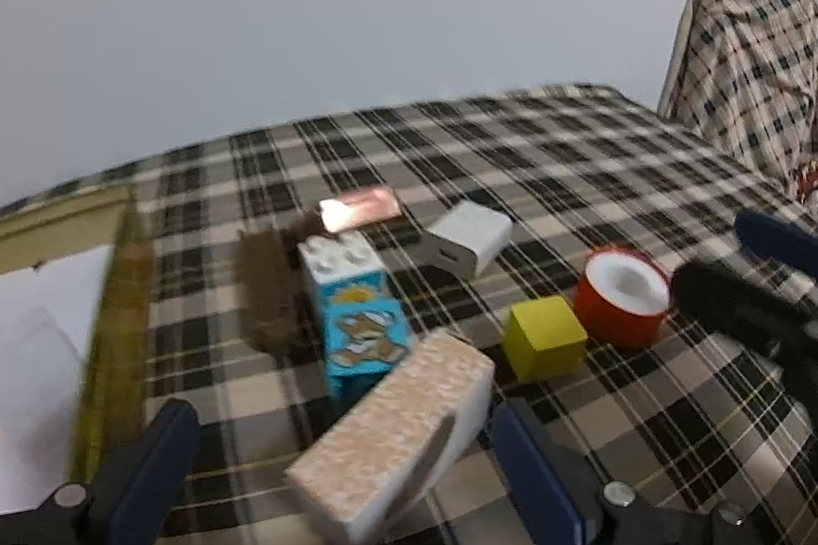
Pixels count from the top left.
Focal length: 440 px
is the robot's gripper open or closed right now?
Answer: open
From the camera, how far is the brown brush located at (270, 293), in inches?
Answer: 8.5 inches
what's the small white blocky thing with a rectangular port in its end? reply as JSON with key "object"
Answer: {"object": "USB power adapter"}
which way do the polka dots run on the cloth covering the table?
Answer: no polka dots, it's plaid
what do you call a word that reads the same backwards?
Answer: a palindrome
